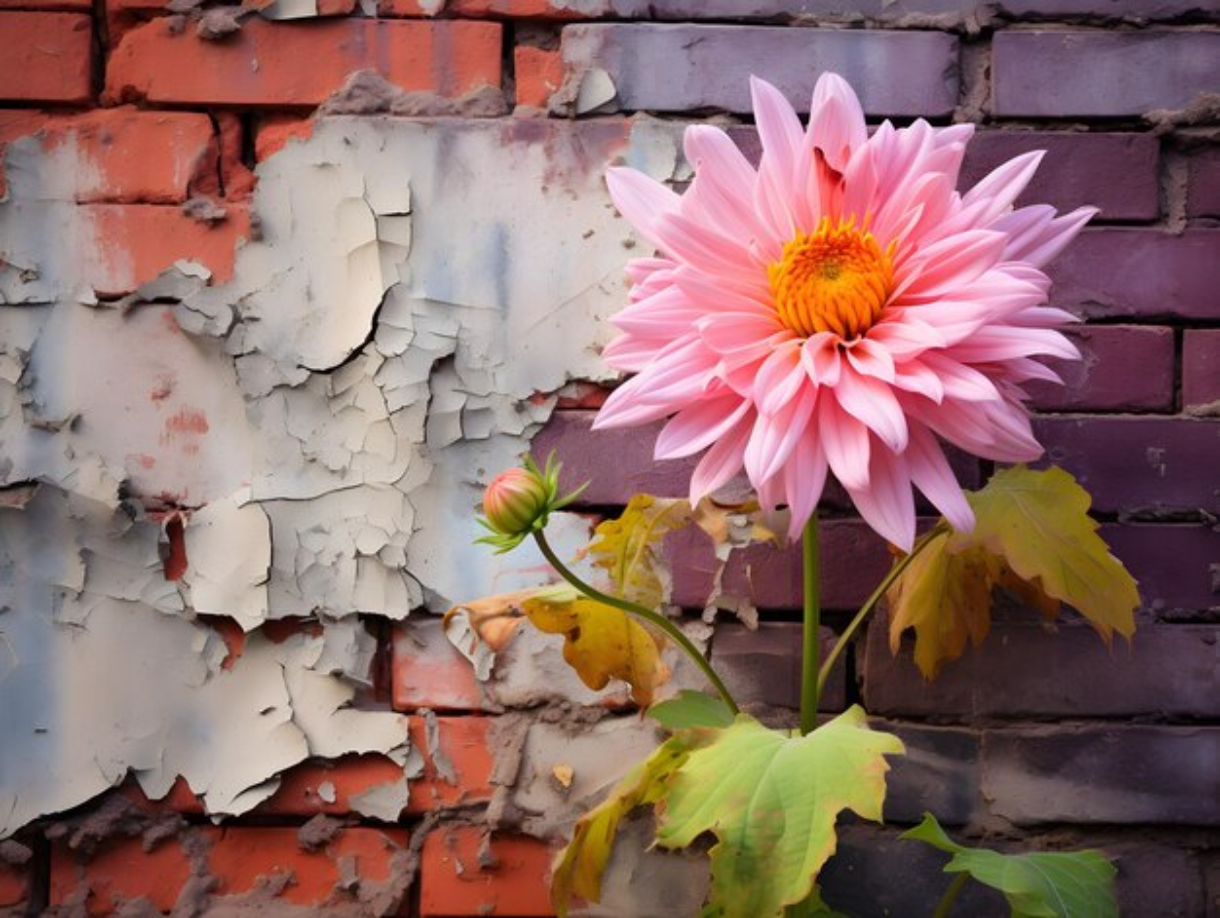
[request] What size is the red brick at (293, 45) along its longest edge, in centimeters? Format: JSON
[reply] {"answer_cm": 20.1}
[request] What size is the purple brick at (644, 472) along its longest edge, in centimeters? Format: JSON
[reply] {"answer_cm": 22.6}
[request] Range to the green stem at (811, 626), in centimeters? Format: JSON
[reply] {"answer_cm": 87.1}
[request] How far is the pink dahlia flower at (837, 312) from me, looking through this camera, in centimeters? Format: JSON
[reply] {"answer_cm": 82.5}
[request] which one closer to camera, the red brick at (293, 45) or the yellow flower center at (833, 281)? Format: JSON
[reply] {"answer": "yellow flower center"}
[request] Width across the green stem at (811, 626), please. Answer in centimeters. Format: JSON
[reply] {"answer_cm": 0.8}
